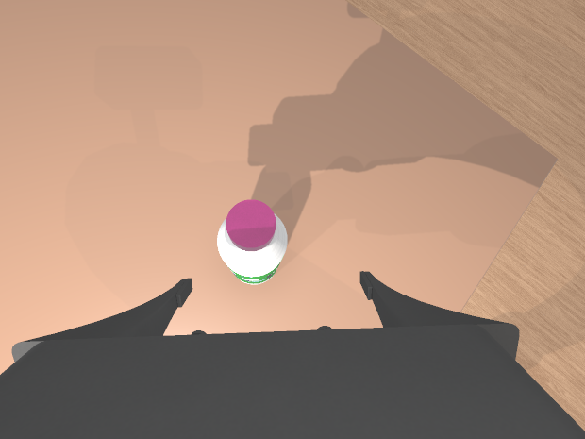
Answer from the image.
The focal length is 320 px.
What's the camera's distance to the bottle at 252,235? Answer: 19.1 cm
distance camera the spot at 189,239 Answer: 34.9 cm
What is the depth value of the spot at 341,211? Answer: 37.4 cm
